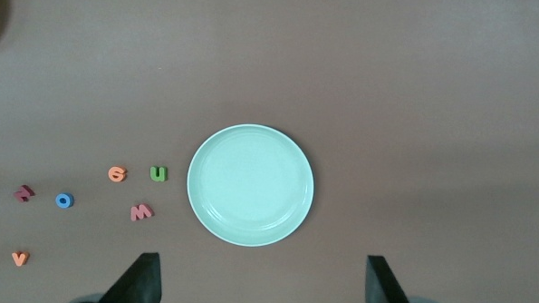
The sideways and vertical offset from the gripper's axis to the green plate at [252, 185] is 1.8 inches to the left and 2.6 inches down.
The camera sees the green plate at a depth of 22.3 inches.
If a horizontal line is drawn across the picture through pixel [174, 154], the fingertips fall below it.
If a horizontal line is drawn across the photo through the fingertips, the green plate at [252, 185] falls above it.
